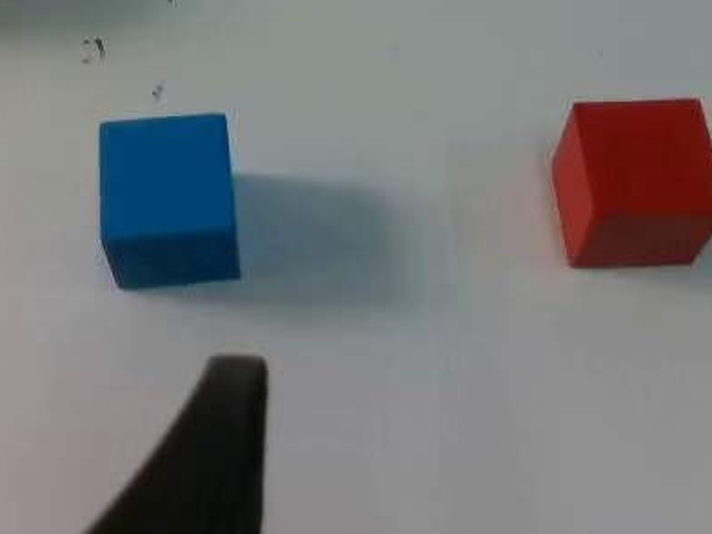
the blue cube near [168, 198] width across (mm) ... 49
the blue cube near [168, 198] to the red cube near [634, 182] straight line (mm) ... 173
